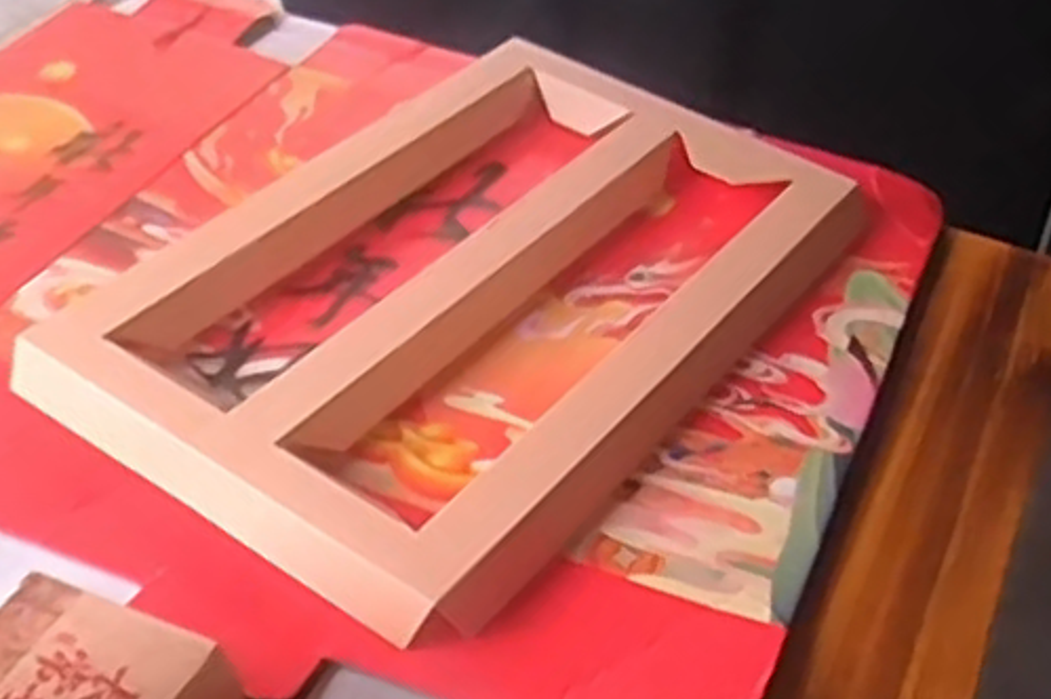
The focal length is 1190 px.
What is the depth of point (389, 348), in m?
0.63
